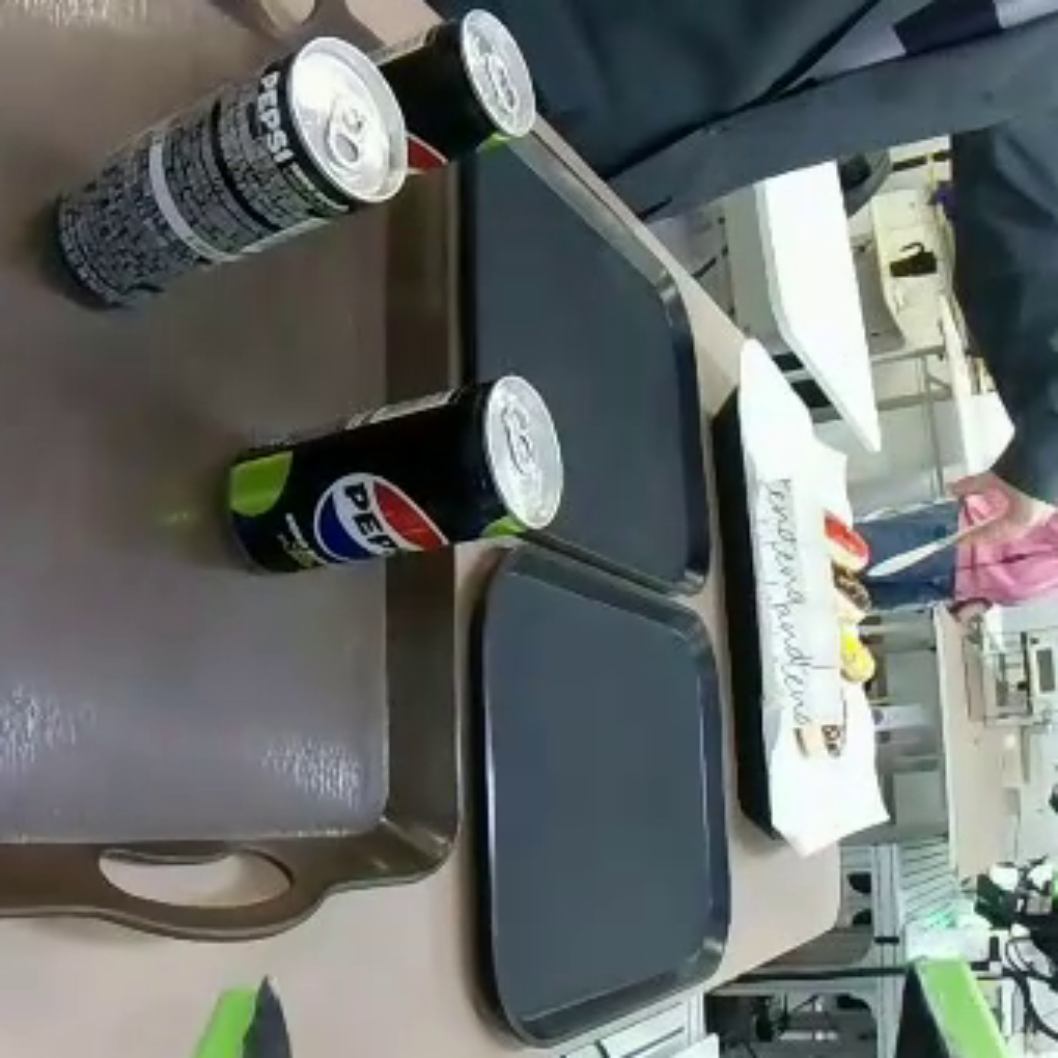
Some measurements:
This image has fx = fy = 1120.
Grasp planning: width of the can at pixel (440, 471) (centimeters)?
About 5cm.

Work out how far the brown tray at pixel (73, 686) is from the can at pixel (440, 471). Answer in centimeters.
About 13cm.

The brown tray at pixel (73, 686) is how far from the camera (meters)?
About 0.33m.

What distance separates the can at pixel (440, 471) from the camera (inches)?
About 14in.

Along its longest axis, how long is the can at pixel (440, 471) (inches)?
About 5in.

